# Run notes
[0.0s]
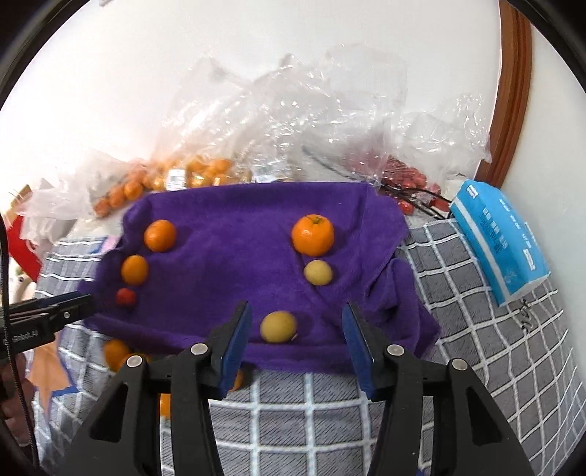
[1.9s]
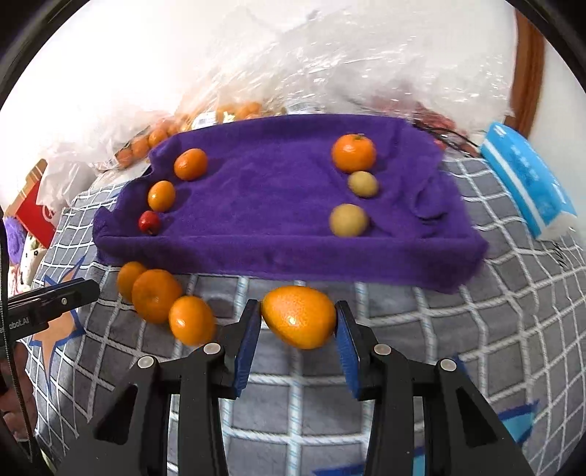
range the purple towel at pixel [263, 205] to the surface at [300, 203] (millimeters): 34
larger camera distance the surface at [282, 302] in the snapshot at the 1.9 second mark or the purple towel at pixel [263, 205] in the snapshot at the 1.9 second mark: purple towel at pixel [263, 205] in the snapshot at the 1.9 second mark
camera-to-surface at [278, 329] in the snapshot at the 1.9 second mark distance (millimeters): 103
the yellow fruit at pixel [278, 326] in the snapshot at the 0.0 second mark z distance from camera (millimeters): 168
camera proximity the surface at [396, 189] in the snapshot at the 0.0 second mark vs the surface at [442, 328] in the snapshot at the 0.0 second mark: surface at [442, 328] in the snapshot at the 0.0 second mark
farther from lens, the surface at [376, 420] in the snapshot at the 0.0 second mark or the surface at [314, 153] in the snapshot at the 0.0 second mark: surface at [314, 153] in the snapshot at the 0.0 second mark
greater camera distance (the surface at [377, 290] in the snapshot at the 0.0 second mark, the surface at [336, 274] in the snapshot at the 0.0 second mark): surface at [336, 274] in the snapshot at the 0.0 second mark
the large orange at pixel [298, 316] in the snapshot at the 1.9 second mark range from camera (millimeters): 100
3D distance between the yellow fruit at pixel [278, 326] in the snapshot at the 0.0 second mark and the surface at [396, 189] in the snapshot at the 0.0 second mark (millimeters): 241
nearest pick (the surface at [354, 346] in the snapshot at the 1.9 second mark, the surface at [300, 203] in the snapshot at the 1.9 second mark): surface at [354, 346] in the snapshot at the 1.9 second mark
